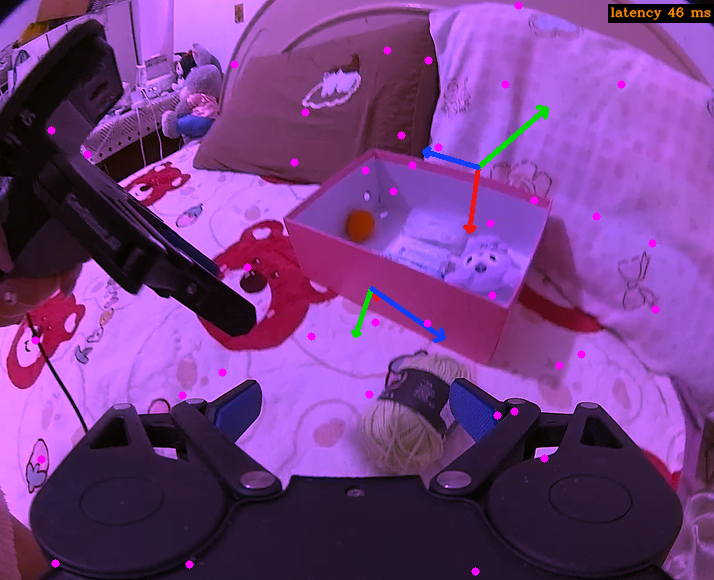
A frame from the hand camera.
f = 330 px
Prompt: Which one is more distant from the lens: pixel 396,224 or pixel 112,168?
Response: My answer is pixel 112,168.

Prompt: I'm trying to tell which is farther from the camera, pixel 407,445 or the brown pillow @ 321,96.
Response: The brown pillow @ 321,96 is the farther one.

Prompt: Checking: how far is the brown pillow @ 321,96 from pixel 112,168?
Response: It comes to 113.9 cm.

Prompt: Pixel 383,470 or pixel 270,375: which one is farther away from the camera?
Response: Pixel 270,375 is the more distant one.

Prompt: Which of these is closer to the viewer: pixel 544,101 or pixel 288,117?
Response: Pixel 544,101 is closer.

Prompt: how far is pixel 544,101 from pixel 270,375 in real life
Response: That's roughly 49.4 cm.

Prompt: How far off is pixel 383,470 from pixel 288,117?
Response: It's about 66.3 cm.

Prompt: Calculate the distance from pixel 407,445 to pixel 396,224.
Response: ~36.9 cm

